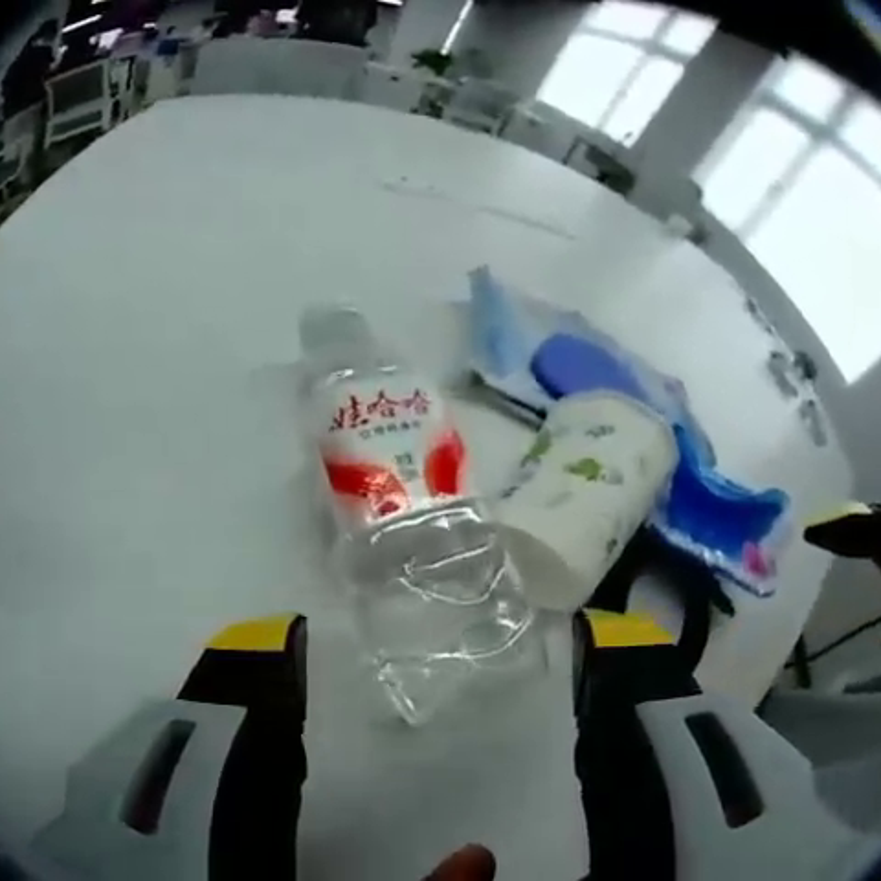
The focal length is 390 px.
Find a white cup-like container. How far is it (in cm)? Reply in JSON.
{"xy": [599, 463], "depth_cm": 13.9}
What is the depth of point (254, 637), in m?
0.09
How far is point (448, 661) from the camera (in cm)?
14.1
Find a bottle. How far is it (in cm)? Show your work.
Pixel: (459, 579)
Edge pixels: (337, 527), (468, 474)
Span in pixels = √((468 - 337)² + (527 - 474)²) = 141 px
Actual span ≈ 4.4 cm
Depth = focal length · actual span / span in pixels = 390 · 4.4 / 141 = 12.2 cm
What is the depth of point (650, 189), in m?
1.06
